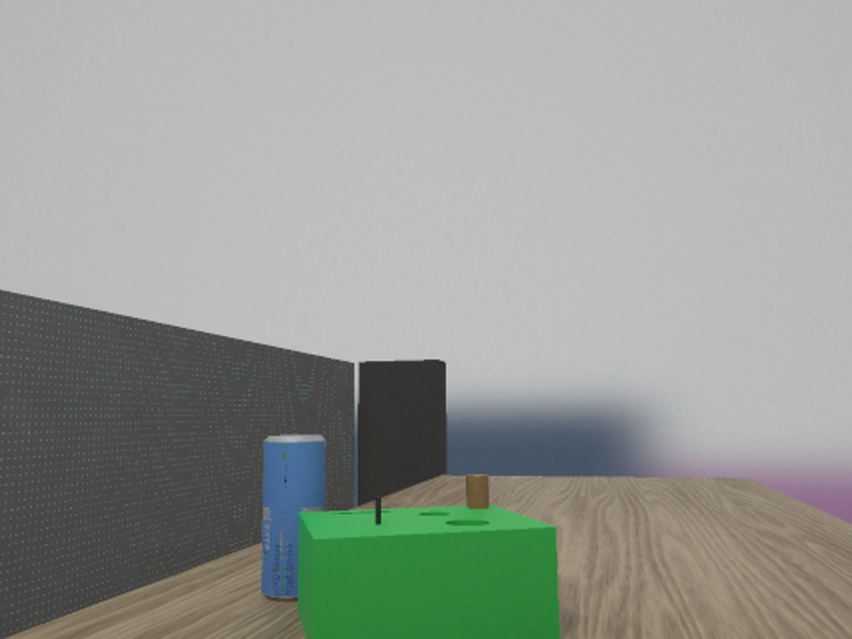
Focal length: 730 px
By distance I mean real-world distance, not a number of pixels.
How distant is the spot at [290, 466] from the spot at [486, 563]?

20.1cm

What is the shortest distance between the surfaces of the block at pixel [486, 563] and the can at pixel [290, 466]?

1.7cm

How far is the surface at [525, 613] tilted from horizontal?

90 deg

